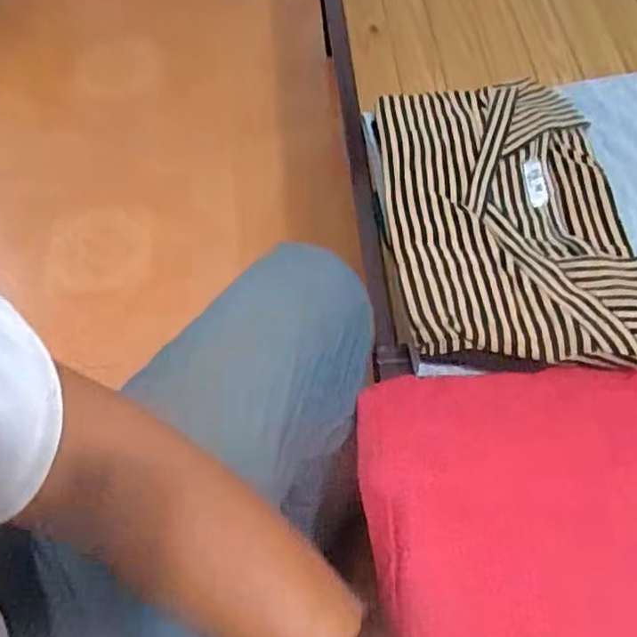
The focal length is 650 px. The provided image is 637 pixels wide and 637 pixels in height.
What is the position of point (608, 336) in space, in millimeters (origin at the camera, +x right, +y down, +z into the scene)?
(230, 15, 510)

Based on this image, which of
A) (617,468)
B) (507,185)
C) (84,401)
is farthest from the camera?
(507,185)

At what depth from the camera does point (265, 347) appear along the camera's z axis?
50.3 centimetres

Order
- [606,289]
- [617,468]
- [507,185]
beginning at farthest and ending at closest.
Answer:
[507,185], [606,289], [617,468]

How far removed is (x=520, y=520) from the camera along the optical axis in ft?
1.556

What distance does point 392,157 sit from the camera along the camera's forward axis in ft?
2.133

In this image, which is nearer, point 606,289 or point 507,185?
point 606,289

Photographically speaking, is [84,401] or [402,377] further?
[402,377]

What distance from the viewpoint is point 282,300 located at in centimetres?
51.9

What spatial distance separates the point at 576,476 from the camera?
0.480m

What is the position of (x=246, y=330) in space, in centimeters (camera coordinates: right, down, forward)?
(-5.6, 1.0, 50.6)

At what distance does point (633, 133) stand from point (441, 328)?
0.327 metres

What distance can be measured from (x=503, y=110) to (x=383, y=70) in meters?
0.680

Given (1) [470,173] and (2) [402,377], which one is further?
(1) [470,173]

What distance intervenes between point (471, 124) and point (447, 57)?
532 mm

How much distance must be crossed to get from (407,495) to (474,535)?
5.7 centimetres

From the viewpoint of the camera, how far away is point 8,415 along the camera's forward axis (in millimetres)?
266

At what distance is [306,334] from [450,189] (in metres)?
0.209

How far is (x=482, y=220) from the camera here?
23.15 inches

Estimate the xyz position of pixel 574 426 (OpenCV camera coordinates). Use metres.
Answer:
(0.199, 0.085, 0.498)

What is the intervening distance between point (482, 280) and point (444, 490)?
0.593 ft

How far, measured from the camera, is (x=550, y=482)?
1.580ft

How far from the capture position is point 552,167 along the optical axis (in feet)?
1.997
